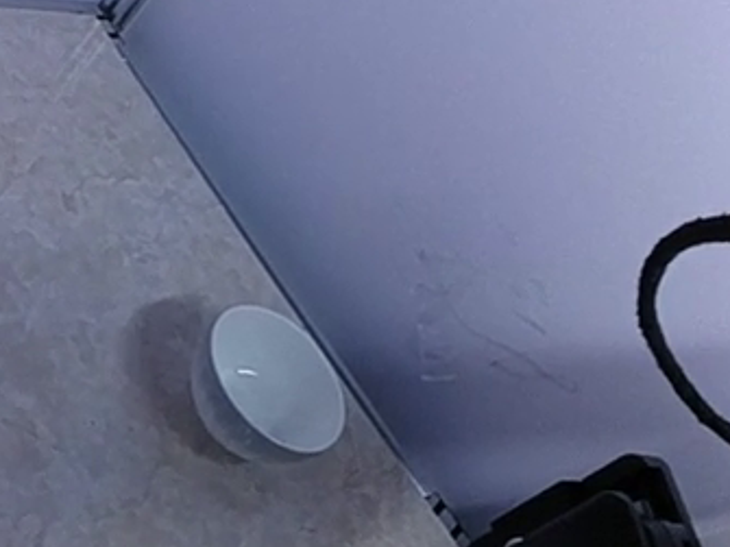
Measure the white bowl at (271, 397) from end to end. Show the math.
Actual size ≈ 11.4 cm
Opposite edges: (217, 319), (308, 455)
Apparent size = √((308 - 217)² + (455 - 319)²) = 164 px
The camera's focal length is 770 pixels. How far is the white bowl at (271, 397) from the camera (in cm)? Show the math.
Depth = focal length × actual size / apparent size = 770 × 11.4 / 164 = 53.5 cm
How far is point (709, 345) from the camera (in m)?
0.619
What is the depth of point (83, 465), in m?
0.455
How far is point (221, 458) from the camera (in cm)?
54.1
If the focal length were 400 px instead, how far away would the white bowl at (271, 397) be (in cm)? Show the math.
Depth = focal length × actual size / apparent size = 400 × 11.4 / 164 = 27.8 cm
